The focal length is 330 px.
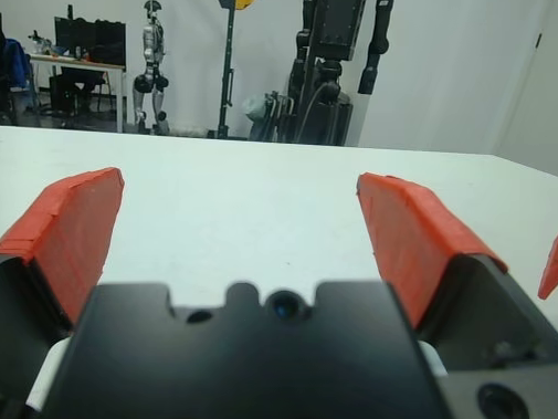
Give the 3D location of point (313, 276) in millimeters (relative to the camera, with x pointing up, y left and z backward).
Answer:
(-53, -26, -263)

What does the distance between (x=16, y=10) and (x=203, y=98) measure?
7.475 ft

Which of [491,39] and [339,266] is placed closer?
[339,266]

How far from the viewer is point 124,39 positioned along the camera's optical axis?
3.51 m

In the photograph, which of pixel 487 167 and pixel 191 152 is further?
pixel 487 167

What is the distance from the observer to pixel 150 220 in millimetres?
307

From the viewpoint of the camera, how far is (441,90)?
11.797ft

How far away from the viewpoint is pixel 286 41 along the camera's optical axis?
12.537 ft

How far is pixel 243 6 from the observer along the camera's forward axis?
3.60 meters

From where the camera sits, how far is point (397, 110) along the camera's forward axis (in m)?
3.60

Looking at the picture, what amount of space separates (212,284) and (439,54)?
3.93 meters

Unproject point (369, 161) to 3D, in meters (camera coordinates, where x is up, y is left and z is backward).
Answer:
(0.102, -0.193, -0.742)

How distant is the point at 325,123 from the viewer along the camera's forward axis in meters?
3.14

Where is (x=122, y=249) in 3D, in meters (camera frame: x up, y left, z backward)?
(-0.032, 0.125, -0.253)

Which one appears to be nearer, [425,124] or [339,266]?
[339,266]

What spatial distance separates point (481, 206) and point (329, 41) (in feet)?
8.49

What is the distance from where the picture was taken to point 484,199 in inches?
22.35

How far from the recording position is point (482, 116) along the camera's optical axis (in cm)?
379.5

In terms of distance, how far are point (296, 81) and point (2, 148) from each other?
9.718 ft

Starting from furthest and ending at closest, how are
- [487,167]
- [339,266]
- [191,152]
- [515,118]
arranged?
[515,118]
[487,167]
[191,152]
[339,266]

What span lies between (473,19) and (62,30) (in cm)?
419.2

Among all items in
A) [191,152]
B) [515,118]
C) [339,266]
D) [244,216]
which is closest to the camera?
[339,266]

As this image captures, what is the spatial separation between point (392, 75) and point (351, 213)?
347.6cm
